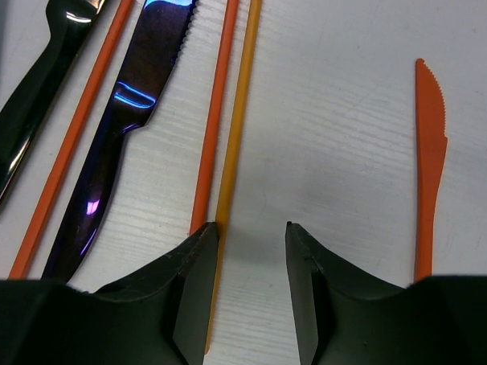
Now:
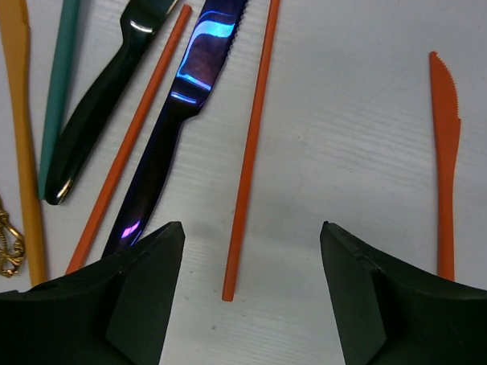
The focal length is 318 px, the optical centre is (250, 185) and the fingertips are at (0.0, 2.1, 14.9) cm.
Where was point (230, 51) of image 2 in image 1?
[181, 52]
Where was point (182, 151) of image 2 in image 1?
[128, 166]
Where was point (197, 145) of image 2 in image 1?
[145, 160]
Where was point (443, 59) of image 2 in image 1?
[430, 68]
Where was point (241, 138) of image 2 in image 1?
[195, 153]
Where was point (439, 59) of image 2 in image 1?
[426, 68]
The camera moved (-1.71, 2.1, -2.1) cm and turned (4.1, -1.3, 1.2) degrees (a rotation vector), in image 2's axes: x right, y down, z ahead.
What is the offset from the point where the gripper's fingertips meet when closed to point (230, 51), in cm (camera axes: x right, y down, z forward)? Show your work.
Same point in image 1: (181, 52)
Lens distortion: small
Corrected for the turn = (181, 52) rotated by (-4.1, 1.3, -1.2) degrees = (188, 80)
Disparity in x = 188 - 230 = -42 px
Pixels from centre = 188 - 250 = -62 px
Depth = (focal length * move right - pixels from centre * move ahead) / disparity = (318 * (-1.71) - (-62) * (-2.1)) / (-42) = (-543.78 - 130.2) / (-42) = -673.98 / (-42) = 16.0 cm
Right of the camera = (x - centre x) * depth / focal length = (230 - 250) * 16.0 / 318 = -1.0 cm
Down from the camera = (y - centre y) * depth / focal length = (51 - 185) * 16.0 / 318 = -6.7 cm
From the fingertips = (right, down, depth) - fingertips = (-1.0, -6.7, 16.0) - (0.0, 2.1, 14.9) = (-1.0, -8.8, 1.1) cm
Between the fingers? no
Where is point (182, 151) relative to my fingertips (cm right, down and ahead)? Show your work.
Same point in image 1: (128, 166)
Lens distortion: small
Corrected for the turn = (128, 166) rotated by (-4.1, 1.3, -1.2) degrees = (136, 191)
Disparity in x = 136 - 182 = -46 px
Pixels from centre = 136 - 250 = -114 px
Depth = (focal length * move right - pixels from centre * move ahead) / disparity = (318 * (-1.71) - (-114) * (-2.1)) / (-46) = (-543.78 - 239.4) / (-46) = -783.18 / (-46) = 17.0 cm
Right of the camera = (x - centre x) * depth / focal length = (182 - 250) * 17.0 / 318 = -3.6 cm
Down from the camera = (y - centre y) * depth / focal length = (151 - 185) * 17.0 / 318 = -1.8 cm
From the fingertips = (right, down, depth) - fingertips = (-3.6, -1.8, 17.0) - (0.0, 2.1, 14.9) = (-3.6, -3.9, 2.1) cm
Between the fingers? no
